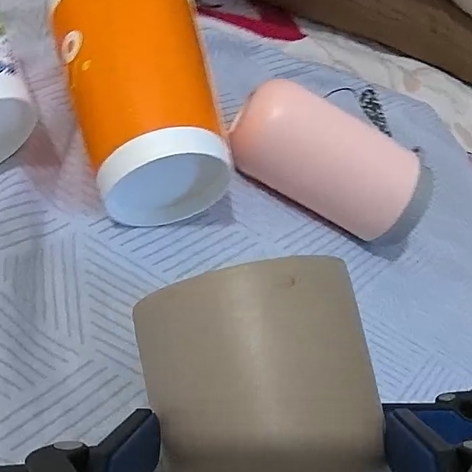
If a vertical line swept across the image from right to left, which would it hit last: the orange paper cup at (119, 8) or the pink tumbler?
the orange paper cup

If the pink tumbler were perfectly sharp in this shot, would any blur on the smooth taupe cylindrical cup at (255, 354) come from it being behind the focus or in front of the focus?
in front of the focus

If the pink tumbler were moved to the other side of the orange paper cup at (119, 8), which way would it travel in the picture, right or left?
left

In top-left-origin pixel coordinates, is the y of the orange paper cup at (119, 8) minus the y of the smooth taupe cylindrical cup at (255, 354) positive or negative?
negative

